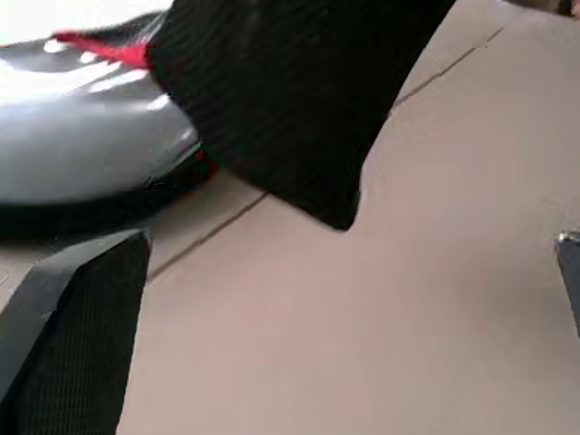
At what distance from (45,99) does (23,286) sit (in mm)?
251

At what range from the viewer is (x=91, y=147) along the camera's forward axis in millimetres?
268

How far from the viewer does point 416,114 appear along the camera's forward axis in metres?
0.371

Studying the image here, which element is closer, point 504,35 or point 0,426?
point 0,426

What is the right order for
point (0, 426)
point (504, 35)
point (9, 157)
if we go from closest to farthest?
point (0, 426), point (9, 157), point (504, 35)

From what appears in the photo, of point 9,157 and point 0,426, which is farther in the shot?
point 9,157

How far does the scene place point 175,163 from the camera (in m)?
0.269

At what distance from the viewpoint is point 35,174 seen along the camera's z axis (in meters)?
0.246

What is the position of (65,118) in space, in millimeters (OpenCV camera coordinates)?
(-107, -47, 286)

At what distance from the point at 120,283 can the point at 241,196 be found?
0.648ft

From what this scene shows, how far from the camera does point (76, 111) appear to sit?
29.2 centimetres

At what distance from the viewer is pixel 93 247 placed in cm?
8.9

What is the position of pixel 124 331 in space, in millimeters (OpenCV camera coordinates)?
(-24, 17, 88)

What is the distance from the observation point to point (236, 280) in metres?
0.236

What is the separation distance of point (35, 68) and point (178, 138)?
11.3 cm

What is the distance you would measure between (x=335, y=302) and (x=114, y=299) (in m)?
0.152

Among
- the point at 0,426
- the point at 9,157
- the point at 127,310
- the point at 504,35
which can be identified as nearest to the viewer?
the point at 0,426

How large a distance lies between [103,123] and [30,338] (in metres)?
0.236

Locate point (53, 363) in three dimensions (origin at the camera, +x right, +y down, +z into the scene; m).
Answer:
(-0.026, 0.016, 0.065)

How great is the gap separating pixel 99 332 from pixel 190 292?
15.3cm

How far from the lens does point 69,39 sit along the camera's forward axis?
0.370 meters

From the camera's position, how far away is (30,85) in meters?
0.313

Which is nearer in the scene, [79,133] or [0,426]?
[0,426]
